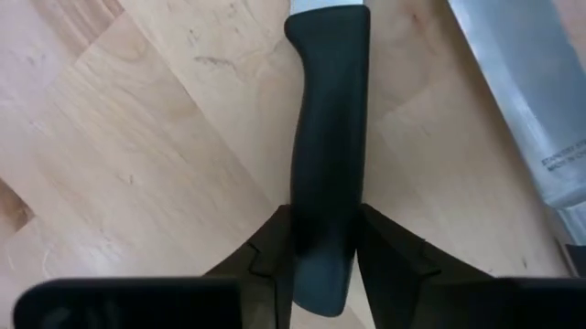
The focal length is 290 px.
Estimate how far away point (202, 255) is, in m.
0.100
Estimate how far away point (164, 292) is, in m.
0.034
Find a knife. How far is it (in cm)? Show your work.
Location: (328, 23)
Edge pixels: (293, 158), (363, 158)
Size in pixels = 363 - 293 = 70 px
True size ≈ 1.9 cm
Distance = focal length × true size / size in pixels = 290 × 1.9 / 70 = 7.9 cm
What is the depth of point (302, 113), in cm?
7.9
